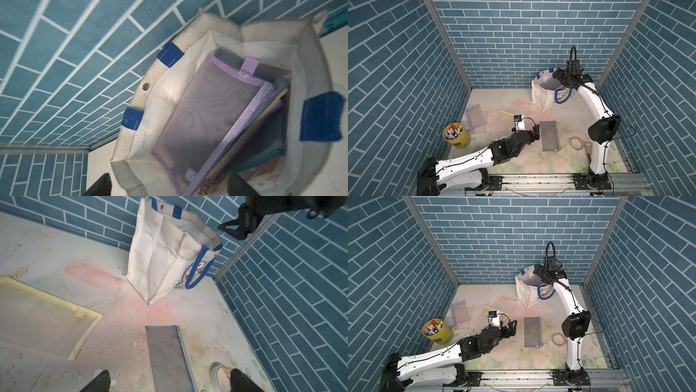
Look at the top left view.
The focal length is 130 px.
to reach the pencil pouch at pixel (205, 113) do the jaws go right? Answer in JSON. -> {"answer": true}
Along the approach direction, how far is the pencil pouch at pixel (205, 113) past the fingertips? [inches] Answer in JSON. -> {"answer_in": 5.7}
